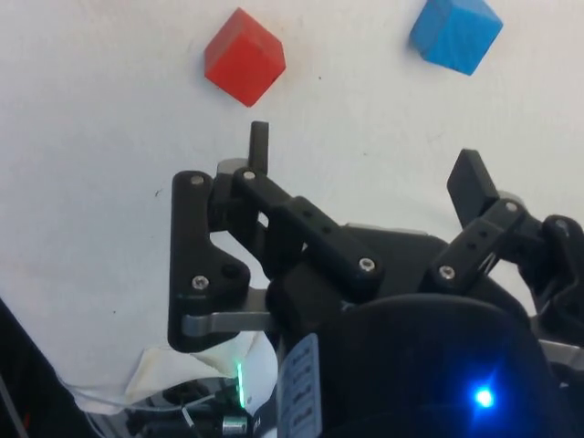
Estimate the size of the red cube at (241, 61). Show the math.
Actual size ≈ 6.4 cm
Edge pixels: (220, 88), (267, 31)
Size in pixels = √((267 − 220)² + (88 − 31)²) = 74 px
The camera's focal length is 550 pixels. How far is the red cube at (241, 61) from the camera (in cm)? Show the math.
Depth = focal length × actual size ÷ size in pixels = 550 × 6.4 ÷ 74 = 47.6 cm
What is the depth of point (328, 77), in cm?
52.3
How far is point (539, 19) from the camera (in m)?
0.51
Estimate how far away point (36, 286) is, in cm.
67.9
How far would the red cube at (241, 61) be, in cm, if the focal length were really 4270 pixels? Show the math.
Depth = focal length × actual size ÷ size in pixels = 4270 × 6.4 ÷ 74 = 369.3 cm
